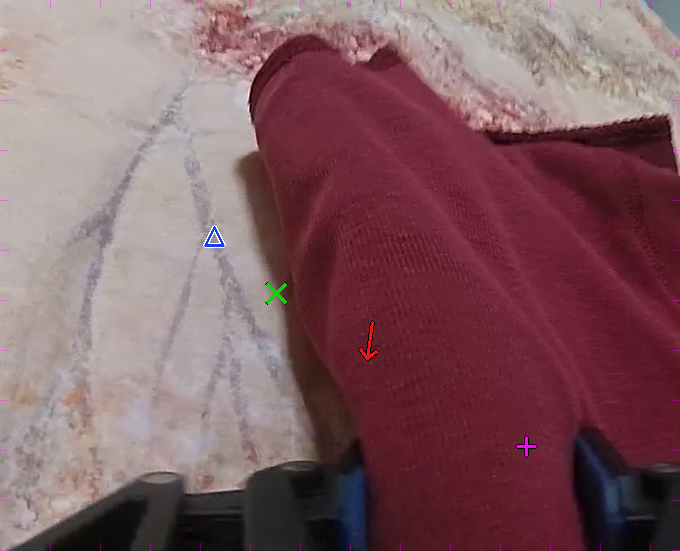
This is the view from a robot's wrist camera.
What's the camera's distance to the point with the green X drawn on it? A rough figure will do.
206mm
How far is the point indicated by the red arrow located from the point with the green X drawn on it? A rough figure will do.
78mm
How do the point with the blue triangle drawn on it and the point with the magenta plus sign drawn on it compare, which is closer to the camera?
the point with the magenta plus sign drawn on it
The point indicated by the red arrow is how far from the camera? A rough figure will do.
132mm
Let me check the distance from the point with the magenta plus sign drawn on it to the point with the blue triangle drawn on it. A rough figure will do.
138mm
